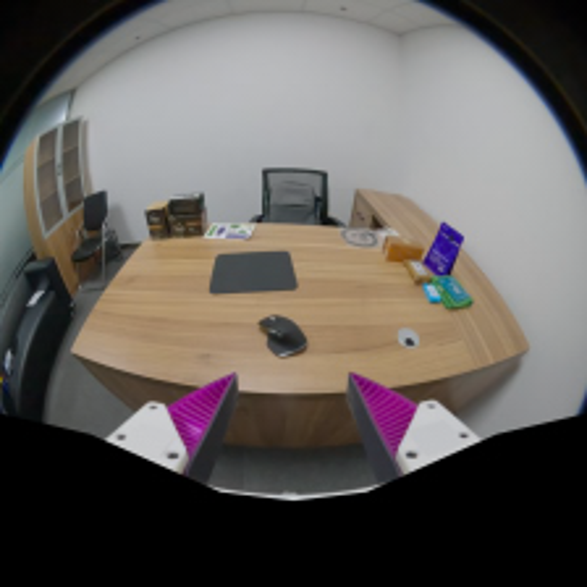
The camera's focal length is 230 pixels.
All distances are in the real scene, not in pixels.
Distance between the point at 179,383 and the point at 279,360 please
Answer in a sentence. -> The distance is about 22.3 centimeters.
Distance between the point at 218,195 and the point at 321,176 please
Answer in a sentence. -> The distance is about 104.1 centimeters.
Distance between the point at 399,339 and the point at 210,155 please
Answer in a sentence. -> The distance is about 199.4 centimeters.
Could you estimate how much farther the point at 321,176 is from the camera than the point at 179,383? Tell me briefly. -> 94.1 centimeters more distance.
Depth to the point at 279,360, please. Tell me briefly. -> About 47.9 centimeters.
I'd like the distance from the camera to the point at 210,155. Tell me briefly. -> Around 165.3 centimeters.
